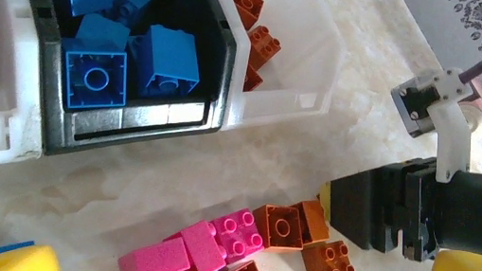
Prompt: In the camera image, does the blue lego @ (165,55) fail to be on the gripper's left?
Response: No.

Prompt: Placing cropped thumbnails of the magenta-pink lego @ (239,235) and the blue lego @ (165,55) side by side in their original left-to-right order, which would be at the right end, the magenta-pink lego @ (239,235) or the blue lego @ (165,55)?
Response: The magenta-pink lego.

Prompt: Using top-left origin pixel coordinates, which of the blue lego @ (165,55) or the magenta-pink lego @ (239,235) has the minimum vertical coordinate?
Response: The blue lego.

Prompt: Scanning the photo from top to bottom, which of the magenta-pink lego @ (239,235) or the blue lego @ (165,55) would you reach last?
Response: The magenta-pink lego.

